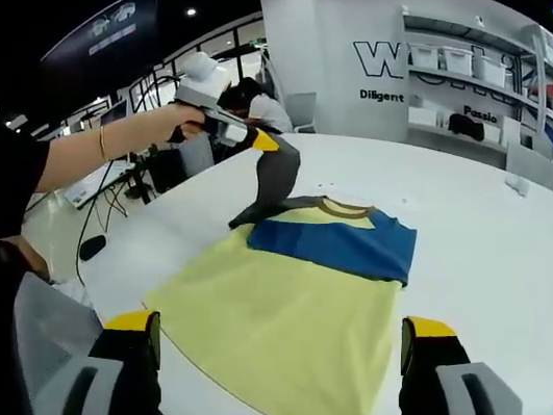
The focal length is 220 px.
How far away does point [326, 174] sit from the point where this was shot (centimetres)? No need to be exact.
65 cm

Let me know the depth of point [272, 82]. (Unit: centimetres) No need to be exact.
232 cm

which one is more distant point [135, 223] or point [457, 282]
Point [135, 223]

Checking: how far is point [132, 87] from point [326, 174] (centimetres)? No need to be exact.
695 cm

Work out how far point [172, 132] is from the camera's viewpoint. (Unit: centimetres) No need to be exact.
28 cm

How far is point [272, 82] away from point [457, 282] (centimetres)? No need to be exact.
264 cm

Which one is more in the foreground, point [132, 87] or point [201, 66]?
Point [201, 66]

